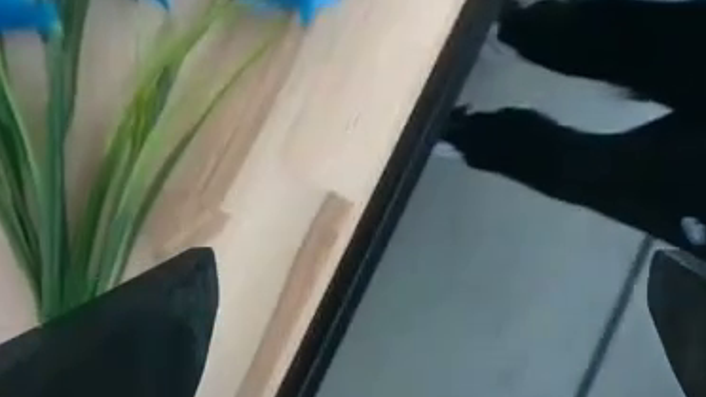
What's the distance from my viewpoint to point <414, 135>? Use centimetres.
28.2 centimetres

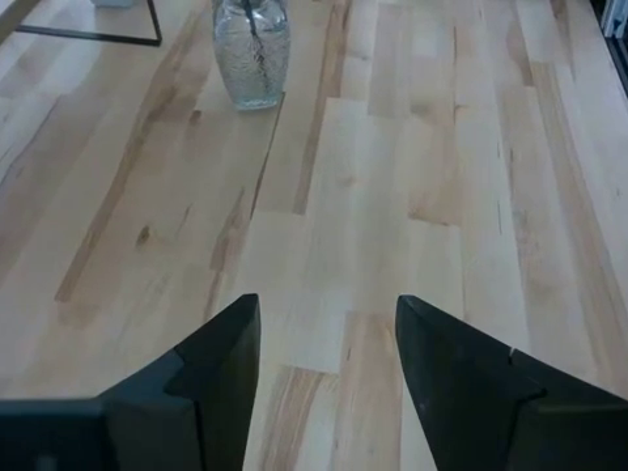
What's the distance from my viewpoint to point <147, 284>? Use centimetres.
32.2 centimetres

